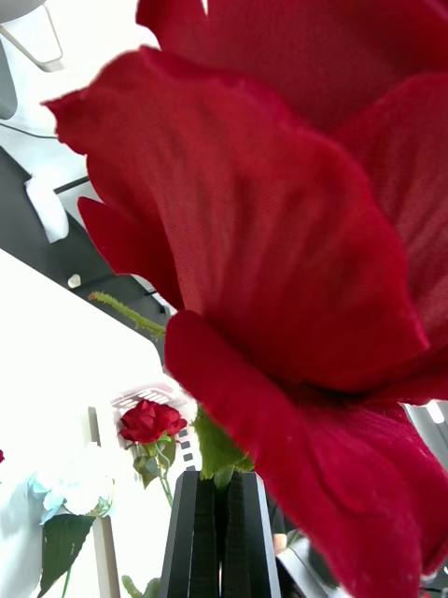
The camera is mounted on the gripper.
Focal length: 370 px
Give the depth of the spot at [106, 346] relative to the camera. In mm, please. Somewhere near 743 millimeters.
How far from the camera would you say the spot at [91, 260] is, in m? The depth is 2.641 meters.
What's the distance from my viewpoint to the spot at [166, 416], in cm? Somewhere near 66.1 centimeters.
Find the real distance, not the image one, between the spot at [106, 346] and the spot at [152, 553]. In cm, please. My estimate is 37.8 centimeters.
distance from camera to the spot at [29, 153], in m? Roughly 1.978 meters from the viewpoint.
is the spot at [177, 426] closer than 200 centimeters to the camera yes
